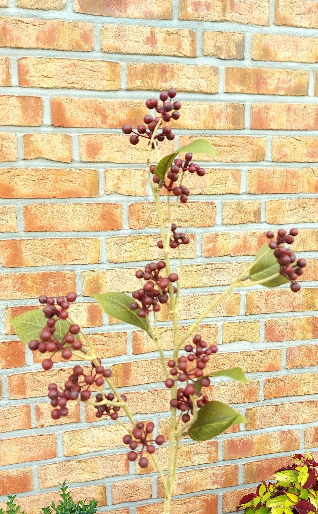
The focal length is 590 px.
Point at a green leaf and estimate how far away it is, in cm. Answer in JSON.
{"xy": [36, 325], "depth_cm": 83.1}
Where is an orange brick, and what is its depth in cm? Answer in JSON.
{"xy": [69, 73], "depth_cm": 121.4}
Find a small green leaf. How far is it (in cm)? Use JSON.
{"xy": [189, 147], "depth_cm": 78.3}
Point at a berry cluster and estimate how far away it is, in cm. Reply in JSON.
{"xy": [50, 329], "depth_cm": 77.5}
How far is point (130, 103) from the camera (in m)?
1.254
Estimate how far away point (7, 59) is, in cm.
118.0
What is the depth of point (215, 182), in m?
1.330
